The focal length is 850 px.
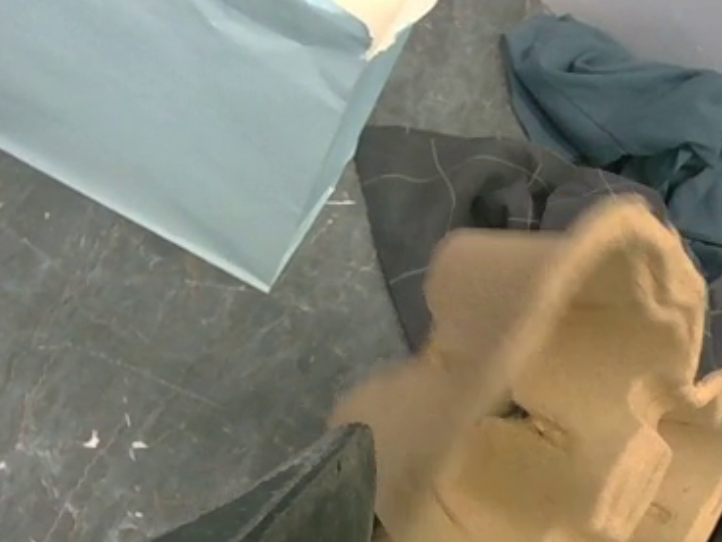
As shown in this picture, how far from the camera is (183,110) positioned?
0.511 meters

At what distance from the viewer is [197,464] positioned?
0.553 meters

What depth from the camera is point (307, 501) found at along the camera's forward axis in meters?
0.108

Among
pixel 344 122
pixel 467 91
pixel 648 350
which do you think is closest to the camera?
pixel 648 350

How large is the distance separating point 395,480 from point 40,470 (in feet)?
1.325

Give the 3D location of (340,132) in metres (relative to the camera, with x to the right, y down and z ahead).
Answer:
(-0.009, -0.075, 0.482)

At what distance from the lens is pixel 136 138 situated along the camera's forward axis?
55.1 cm

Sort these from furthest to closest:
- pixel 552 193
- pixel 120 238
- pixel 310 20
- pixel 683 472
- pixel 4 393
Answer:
pixel 552 193
pixel 120 238
pixel 4 393
pixel 310 20
pixel 683 472

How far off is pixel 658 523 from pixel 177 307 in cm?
39.5

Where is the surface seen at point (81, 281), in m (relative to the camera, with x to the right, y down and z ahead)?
(-0.171, 0.008, 0.592)

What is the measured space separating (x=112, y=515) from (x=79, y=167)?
8.80 inches

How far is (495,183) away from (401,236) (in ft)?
0.318

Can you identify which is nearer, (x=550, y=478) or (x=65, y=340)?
(x=550, y=478)

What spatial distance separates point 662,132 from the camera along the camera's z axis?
723 mm

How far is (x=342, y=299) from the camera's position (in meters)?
0.638

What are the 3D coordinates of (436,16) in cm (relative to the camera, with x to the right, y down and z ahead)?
(7.3, -23.6, 80.8)

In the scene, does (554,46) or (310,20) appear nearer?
(310,20)

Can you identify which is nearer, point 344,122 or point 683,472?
point 683,472

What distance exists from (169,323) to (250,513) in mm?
503

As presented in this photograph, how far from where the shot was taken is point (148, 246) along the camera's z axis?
0.616 m

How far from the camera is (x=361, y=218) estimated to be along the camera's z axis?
0.676 metres

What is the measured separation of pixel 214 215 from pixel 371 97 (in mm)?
136

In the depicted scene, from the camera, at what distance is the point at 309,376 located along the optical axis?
60.2cm
